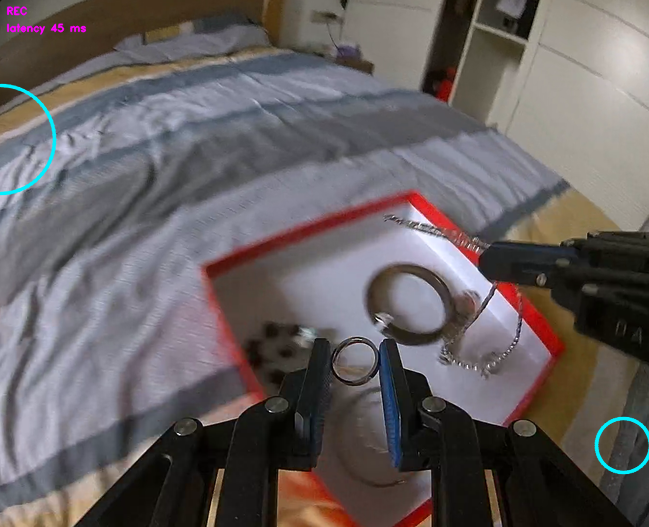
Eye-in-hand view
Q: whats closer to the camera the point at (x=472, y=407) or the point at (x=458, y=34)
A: the point at (x=472, y=407)
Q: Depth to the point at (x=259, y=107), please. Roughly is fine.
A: 20 inches
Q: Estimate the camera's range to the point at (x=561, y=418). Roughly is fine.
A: 6 inches
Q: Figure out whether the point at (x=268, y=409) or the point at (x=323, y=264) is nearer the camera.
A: the point at (x=268, y=409)
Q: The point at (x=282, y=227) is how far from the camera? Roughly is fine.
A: 11 inches
